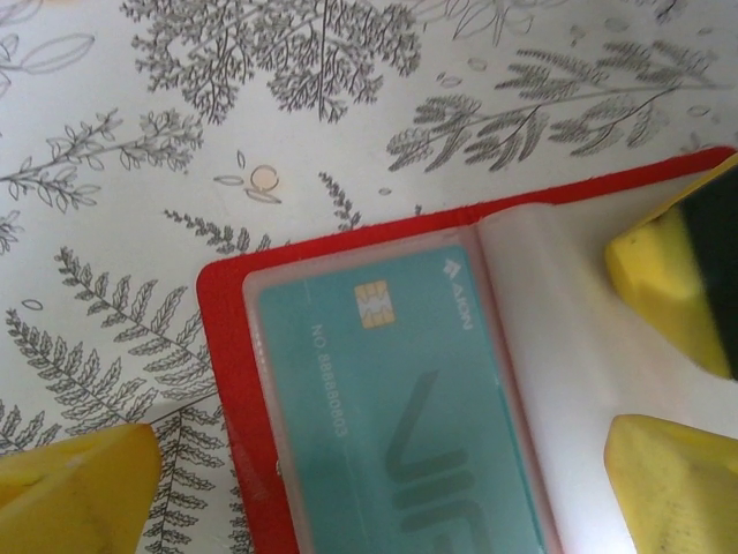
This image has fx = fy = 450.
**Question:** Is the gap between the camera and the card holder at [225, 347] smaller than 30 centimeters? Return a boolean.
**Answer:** True

